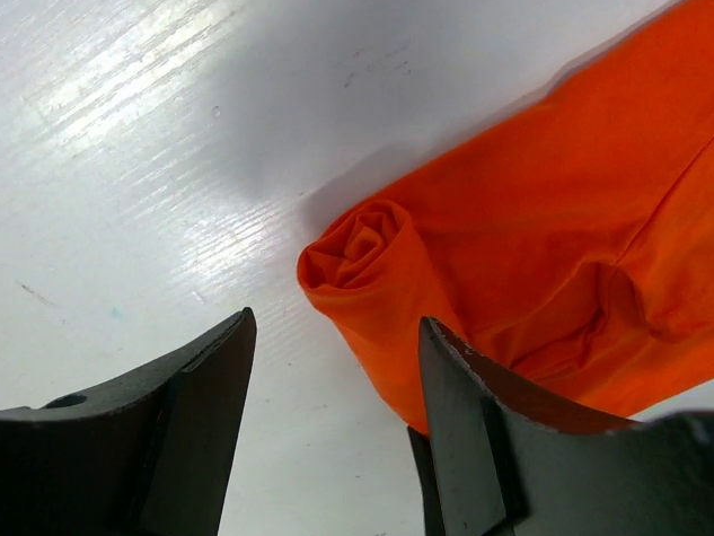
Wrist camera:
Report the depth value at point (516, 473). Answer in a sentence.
From where the picture was taken, point (516, 473) is about 6.1 cm away.

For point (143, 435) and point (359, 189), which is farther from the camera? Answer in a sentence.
In this photo, of point (143, 435) and point (359, 189), the more distant one is point (359, 189).

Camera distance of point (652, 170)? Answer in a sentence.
The distance between the camera and point (652, 170) comes out to 19.9 cm.

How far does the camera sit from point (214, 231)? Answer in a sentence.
The camera sees point (214, 231) at a depth of 18.9 cm.

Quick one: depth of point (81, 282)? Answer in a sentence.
The depth of point (81, 282) is 19.1 cm.

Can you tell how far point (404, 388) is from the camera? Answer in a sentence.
Point (404, 388) has a depth from the camera of 20.2 cm.

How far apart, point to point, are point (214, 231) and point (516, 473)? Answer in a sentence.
A string stretched from point (214, 231) to point (516, 473) would measure 15.9 cm.

